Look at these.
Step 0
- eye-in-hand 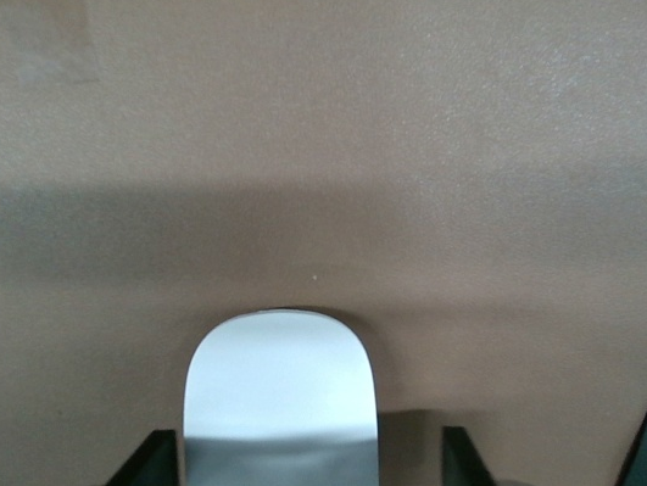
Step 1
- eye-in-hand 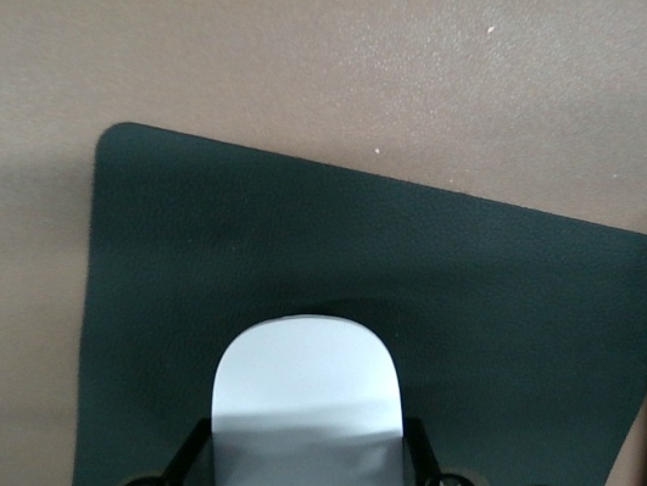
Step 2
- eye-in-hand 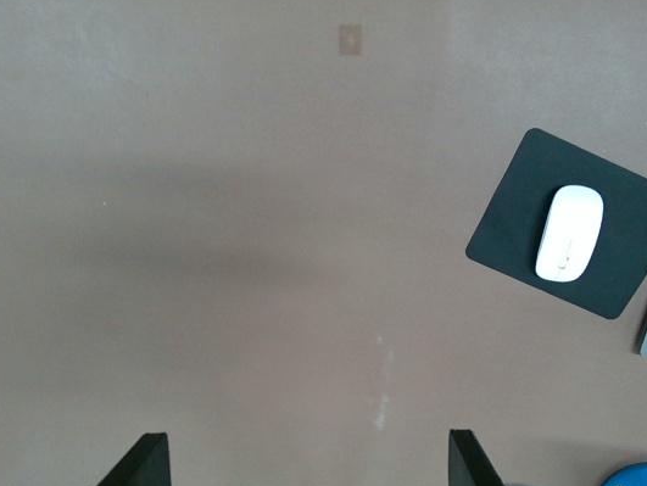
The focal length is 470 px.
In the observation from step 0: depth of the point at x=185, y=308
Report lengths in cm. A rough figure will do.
Depth: 15 centimeters.

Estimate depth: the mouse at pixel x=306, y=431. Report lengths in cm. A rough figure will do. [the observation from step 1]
Around 14 centimeters.

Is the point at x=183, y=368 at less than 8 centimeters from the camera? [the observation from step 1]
no

